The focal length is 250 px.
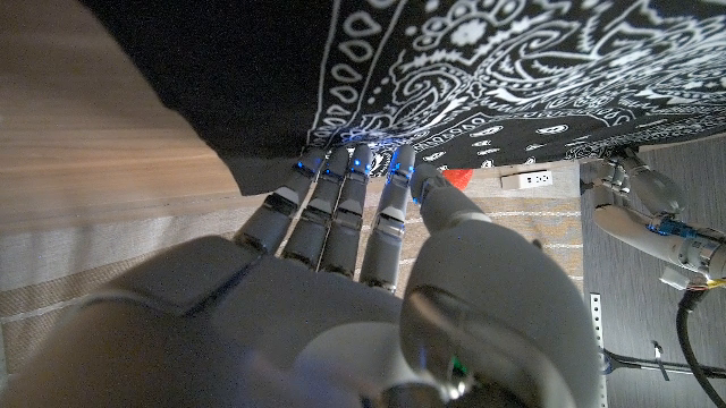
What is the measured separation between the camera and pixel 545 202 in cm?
92.6

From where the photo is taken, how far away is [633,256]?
1281 millimetres

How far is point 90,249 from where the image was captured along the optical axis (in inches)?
22.15

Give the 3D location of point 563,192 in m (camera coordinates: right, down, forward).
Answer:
(0.722, -0.071, 0.932)

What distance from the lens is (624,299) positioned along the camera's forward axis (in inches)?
50.56

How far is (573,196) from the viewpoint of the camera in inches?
36.86

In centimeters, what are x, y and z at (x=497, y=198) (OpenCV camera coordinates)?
(45.1, -4.5, 87.9)

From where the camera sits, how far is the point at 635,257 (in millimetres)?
1281

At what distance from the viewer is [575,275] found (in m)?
0.949

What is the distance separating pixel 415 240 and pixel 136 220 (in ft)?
2.327

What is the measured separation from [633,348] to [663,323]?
19.5 cm

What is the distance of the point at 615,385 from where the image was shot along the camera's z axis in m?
1.299

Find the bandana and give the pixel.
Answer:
[477,68]
